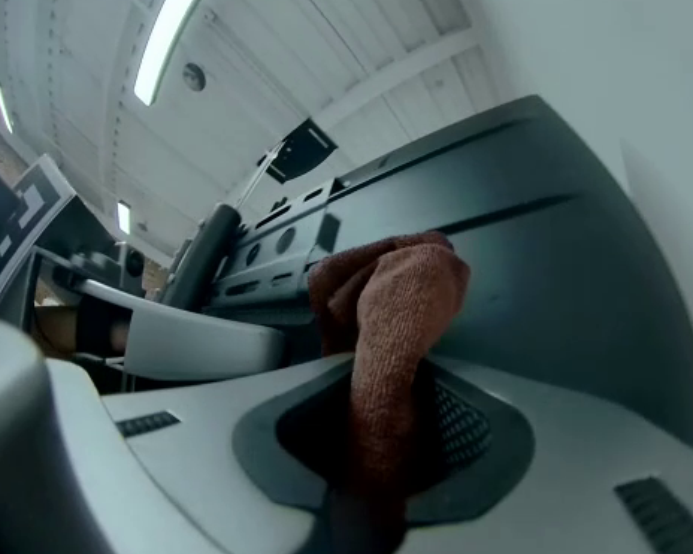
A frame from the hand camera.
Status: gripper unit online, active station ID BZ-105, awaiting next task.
**I'm trying to figure out if the point at column 390, row 166 or the point at column 463, row 202 is closer to the camera. Which?**
Closer: the point at column 463, row 202

**depth from camera for the point at column 405, row 72**
Around 99.3 centimetres.

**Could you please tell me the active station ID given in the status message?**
BZ-105

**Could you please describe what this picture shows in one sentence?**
A reddish-brown cloth is bunched up at a dark opening in a light grey gripper, in front of a large dark grey-green surface, with a white ceiling and bright lights overhead.

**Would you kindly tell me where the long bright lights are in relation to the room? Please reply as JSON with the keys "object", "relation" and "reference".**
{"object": "long bright lights", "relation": "on", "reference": "white ceiling"}

**Which is at a greater distance from the camera, the bunched rust-brown terry cloth located at column 396, row 297 or the point at column 421, row 117?**
The point at column 421, row 117 is the farther one.

**Estimate the distance from the camera to the point at column 368, row 75.**
It's 109.4 centimetres away.

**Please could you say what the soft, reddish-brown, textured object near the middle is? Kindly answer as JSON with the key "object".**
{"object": "cloth"}

